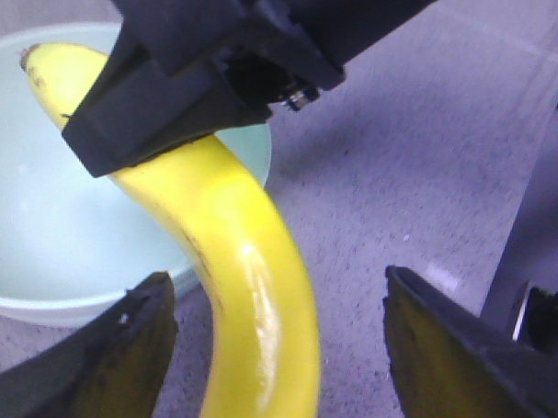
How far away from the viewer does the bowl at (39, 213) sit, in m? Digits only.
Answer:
0.295
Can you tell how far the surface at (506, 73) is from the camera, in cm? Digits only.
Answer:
49.8
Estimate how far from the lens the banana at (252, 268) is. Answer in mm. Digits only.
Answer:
150
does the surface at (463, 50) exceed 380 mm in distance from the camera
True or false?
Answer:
true
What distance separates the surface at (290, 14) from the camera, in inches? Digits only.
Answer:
4.7
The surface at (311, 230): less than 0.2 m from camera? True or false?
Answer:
false
